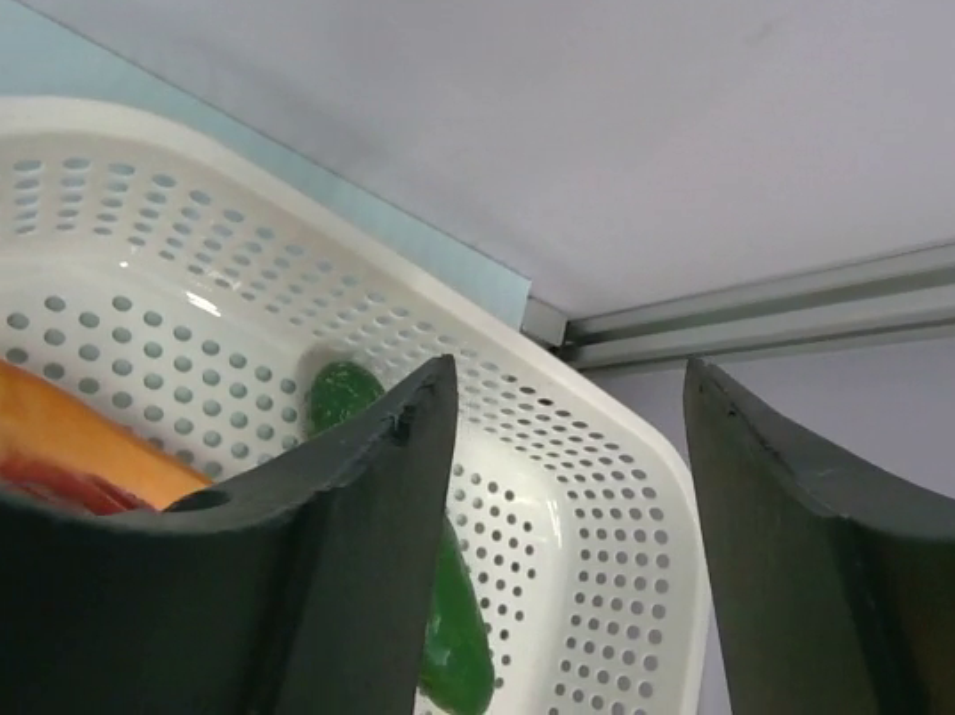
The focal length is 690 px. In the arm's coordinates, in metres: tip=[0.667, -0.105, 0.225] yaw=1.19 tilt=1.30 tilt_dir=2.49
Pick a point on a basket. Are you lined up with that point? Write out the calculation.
Basket: pixel (139, 271)
Where the gripper would land if lowered vertically: (239, 429)
Error right in the picture ~ -0.049 m
Error up in the picture ~ 0.058 m
Picture right, in the arm's axes = (cos(yaw), sin(yaw)) = (cos(1.19), sin(1.19)) = (0.372, 0.928)
Picture up, in the arm's axes = (-sin(yaw), cos(yaw)) = (-0.928, 0.372)
Move = error right * picture right + error up * picture up = -0.049 * (0.372, 0.928) + 0.058 * (-0.928, 0.372) = (-0.072, -0.024) m
Target = tip + move = (0.667, -0.105) + (-0.072, -0.024) = (0.595, -0.129) m
Length of the move = sqrt((-0.072)**2 + (-0.024)**2) = 0.076 m
Lined up (within 0.02 m)? 0.076 >= 0.02, so no
